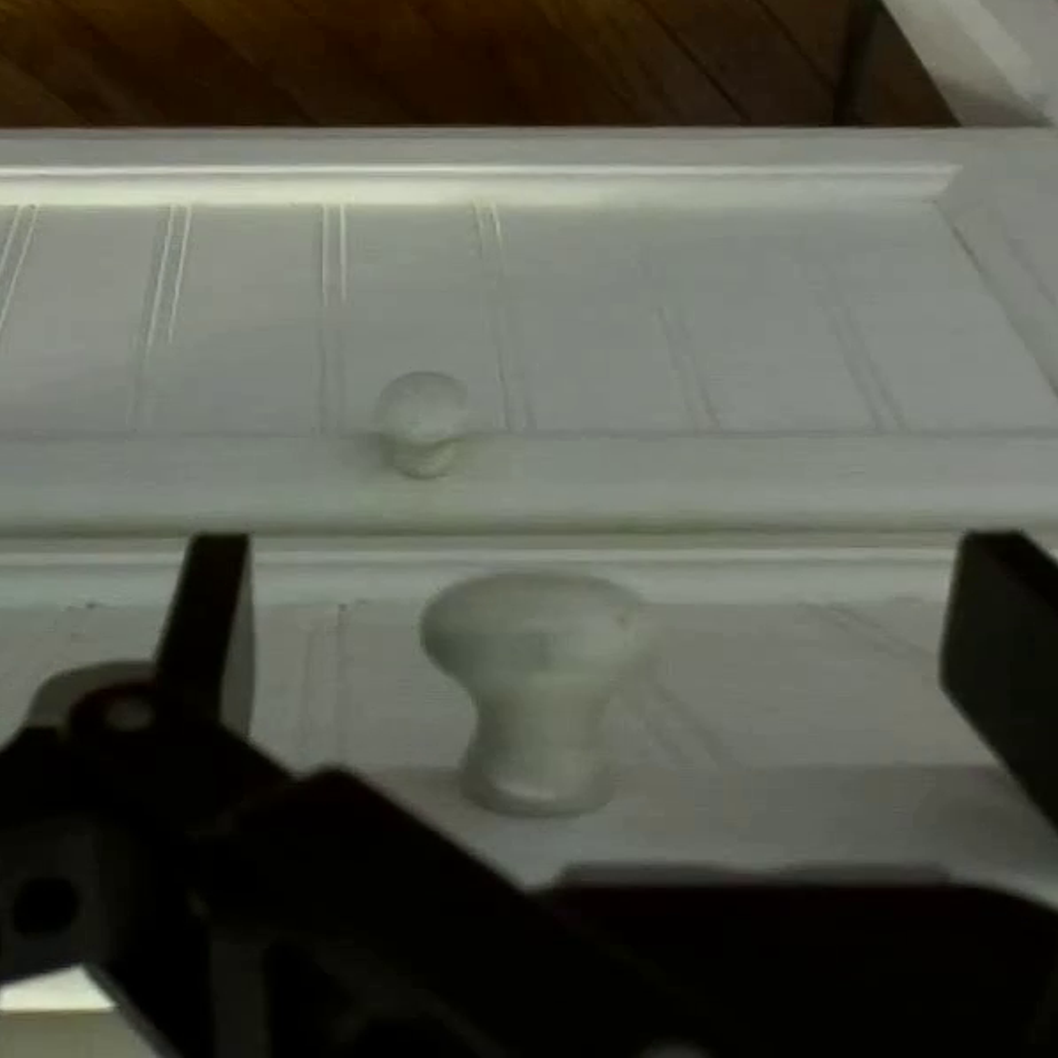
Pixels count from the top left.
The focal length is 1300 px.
### Quick check: the round white knob near <420, 404> wider than 5 centimetres? Answer yes or no.
no

